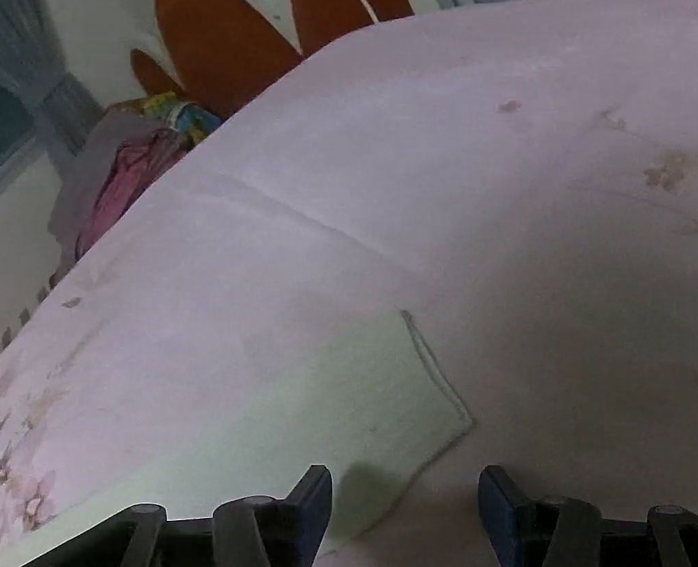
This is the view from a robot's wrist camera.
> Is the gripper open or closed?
The gripper is open, with a gap between its two fingers.
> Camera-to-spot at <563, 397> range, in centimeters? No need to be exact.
14 cm.
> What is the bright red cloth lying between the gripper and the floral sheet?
The cloth there is pale green, not red.
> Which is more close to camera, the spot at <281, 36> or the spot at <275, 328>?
The spot at <275, 328>.
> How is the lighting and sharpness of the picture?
Dim and slightly soft or grainy.
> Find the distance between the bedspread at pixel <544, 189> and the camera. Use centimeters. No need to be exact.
21 cm.
